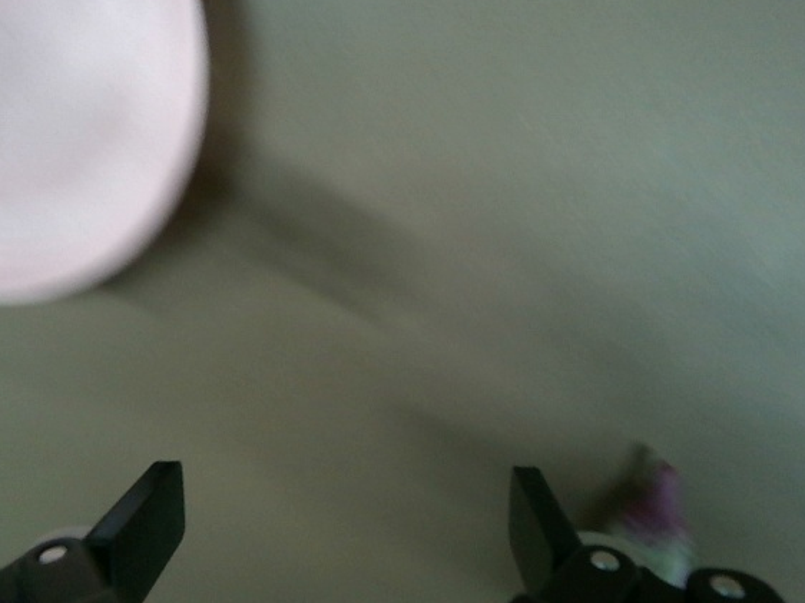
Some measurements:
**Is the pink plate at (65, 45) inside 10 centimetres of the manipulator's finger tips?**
no

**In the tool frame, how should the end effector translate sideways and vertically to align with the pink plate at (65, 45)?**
left by 10.8 centimetres, up by 14.8 centimetres

